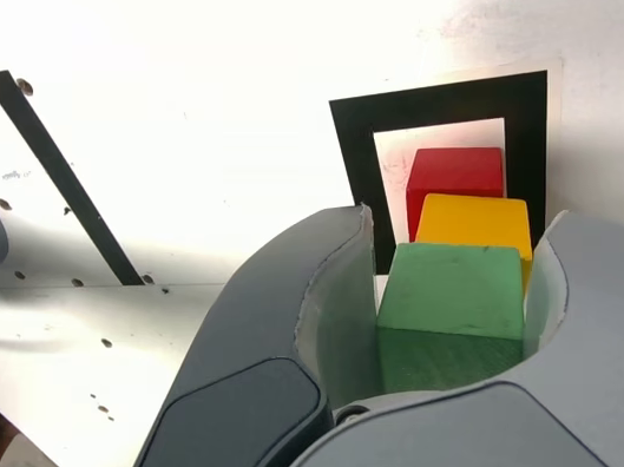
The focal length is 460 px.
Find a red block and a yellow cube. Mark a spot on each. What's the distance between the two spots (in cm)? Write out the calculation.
Red block: at (442, 170), depth ~ 20.1 cm
Yellow cube: at (453, 219), depth ~ 17.3 cm
Difference in the image plane ~ 2.4 cm
Depth difference = 20.1 - 17.3 = 2.8 cm
Total distance = sqrt(difference in the image plane**2 + depth difference**2) = sqrt(2.4**2 + 2.8**2) = 3.7 cm
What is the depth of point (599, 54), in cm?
18.3
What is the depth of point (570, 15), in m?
0.18
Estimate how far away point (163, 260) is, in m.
0.31
